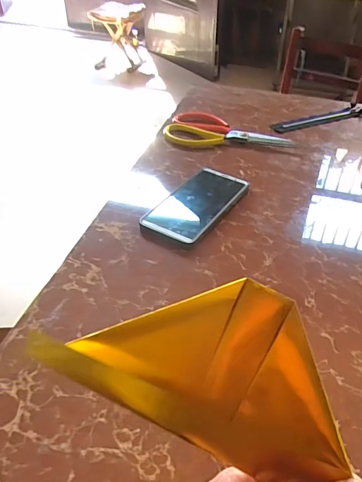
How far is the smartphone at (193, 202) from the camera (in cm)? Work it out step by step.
Edges: (139, 223), (248, 183)
Physical size across the view ≈ 14.9 cm
Size in the image = √((248 - 139)² + (223 - 183)²) = 116 px
Focal length ≈ 400 px
Depth = focal length × physical size / size in the image = 400 × 14.9 / 116 = 51.4 cm
